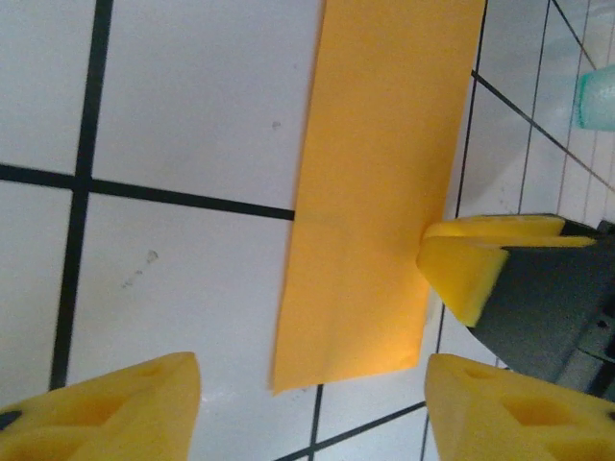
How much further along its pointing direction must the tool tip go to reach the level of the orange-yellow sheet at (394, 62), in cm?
12.3 centimeters.

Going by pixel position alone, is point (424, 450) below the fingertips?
Yes.

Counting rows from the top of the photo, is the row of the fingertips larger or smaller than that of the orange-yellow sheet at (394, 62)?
Larger.

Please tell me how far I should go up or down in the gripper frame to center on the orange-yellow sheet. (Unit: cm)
6.5 centimeters up.

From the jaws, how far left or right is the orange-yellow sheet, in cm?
3.9 centimeters to the right.

